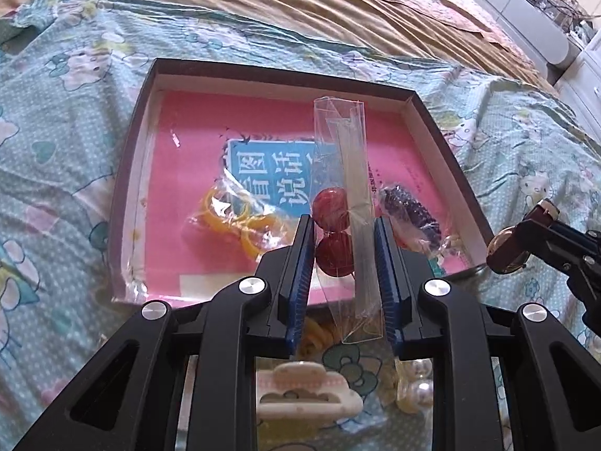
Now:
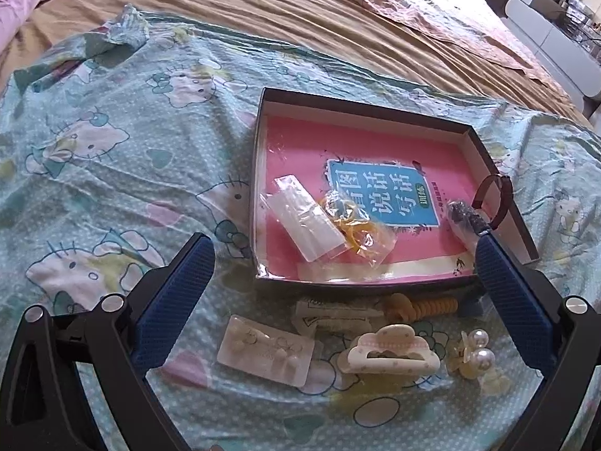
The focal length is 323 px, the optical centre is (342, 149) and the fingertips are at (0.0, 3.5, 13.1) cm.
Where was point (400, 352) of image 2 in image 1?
[307, 393]
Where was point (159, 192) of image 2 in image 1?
[39, 192]
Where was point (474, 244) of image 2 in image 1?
[413, 240]
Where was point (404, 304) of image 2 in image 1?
[314, 329]
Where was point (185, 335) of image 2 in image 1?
[59, 363]
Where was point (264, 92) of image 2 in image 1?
[155, 63]
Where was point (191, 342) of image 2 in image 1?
[66, 371]
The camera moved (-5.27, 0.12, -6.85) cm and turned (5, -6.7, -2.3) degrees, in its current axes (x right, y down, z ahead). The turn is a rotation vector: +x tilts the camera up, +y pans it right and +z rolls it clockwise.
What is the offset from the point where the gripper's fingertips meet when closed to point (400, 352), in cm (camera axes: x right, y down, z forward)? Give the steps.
In image 1: (307, 393)
Lens distortion: too large to triangulate
Estimated depth ≈ 20.4 cm
Right of the camera ≈ 4.3 cm
Down from the camera ≈ 15.2 cm
Offset = (right, down, depth) − fingertips = (4.3, 15.2, 20.4) − (0.0, 3.5, 13.1) = (4.3, 11.7, 7.3) cm
Between the fingers? no
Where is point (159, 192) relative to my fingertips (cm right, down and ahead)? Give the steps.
In image 1: (39, 192)
Lens distortion: too large to triangulate
Estimated depth ≈ 26.1 cm
Right of the camera ≈ -16.8 cm
Down from the camera ≈ 4.0 cm
Offset = (right, down, depth) − fingertips = (-16.8, 4.0, 26.1) − (0.0, 3.5, 13.1) = (-16.8, 0.5, 13.0) cm
Between the fingers? no
